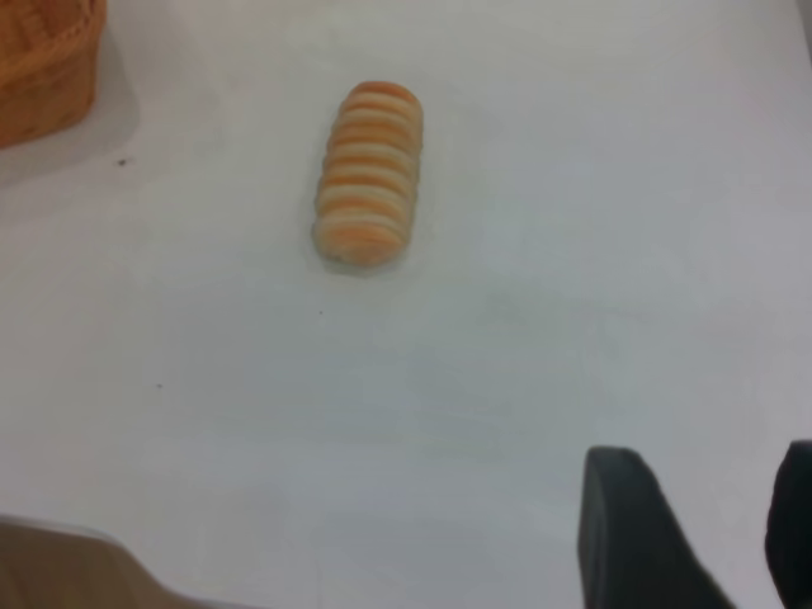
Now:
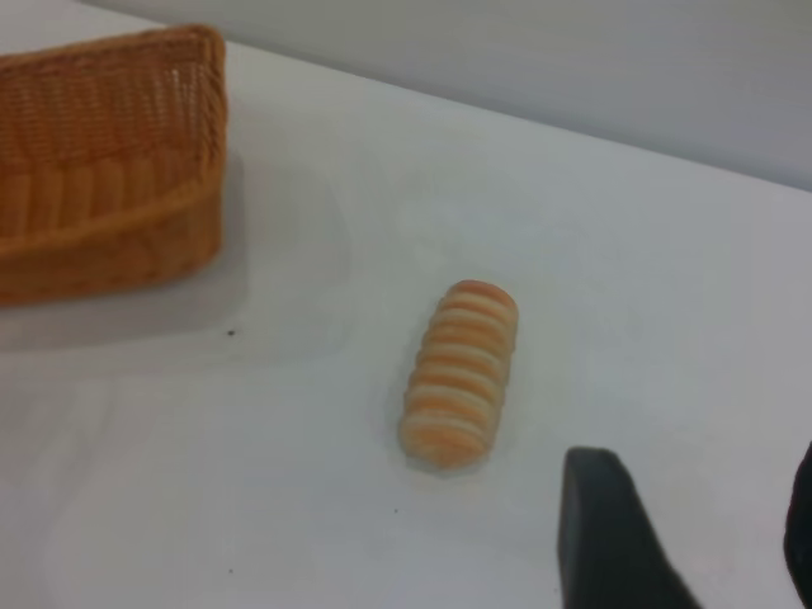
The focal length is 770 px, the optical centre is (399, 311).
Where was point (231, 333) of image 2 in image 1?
[122, 162]
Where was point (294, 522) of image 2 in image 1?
[220, 336]
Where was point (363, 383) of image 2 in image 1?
[272, 199]
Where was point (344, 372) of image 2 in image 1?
[250, 190]
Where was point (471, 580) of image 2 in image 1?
[403, 365]
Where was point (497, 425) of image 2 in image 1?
[413, 220]
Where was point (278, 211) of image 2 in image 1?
[154, 34]
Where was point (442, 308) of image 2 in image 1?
[344, 111]
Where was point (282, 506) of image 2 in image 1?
[204, 323]
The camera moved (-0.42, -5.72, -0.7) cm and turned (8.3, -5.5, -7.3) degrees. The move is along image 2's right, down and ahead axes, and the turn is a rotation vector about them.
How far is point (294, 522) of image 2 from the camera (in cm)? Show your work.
In image 1: (220, 336)
Lens distortion: small
Corrected for the turn = (220, 336) rotated by (-8.3, 5.5, 7.3) degrees = (286, 429)
Parallax in y = 429 - 522 = -93 px
Pixels from centre = 429 - 311 = 118 px
Depth = (focal length × move down - pixels from centre × move ahead) / parallax = (770 × (-5.72) - 118 × (-0.7)) / (-93) = (-4404.4 - (-82.6)) / (-93) = -4321.8 / (-93) = 46.5 cm
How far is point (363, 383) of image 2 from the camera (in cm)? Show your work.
In image 1: (272, 199)
Lens distortion: small
Corrected for the turn = (272, 199) rotated by (-8.3, 5.5, 7.3) degrees = (356, 301)
Parallax in y = 301 - 383 = -82 px
Pixels from centre = 301 - 311 = -10 px
Depth = (focal length × move down - pixels from centre × move ahead) / parallax = (770 × (-5.72) - (-10) × (-0.7)) / (-82) = (-4404.4 - 7) / (-82) = -4411.4 / (-82) = 53.8 cm
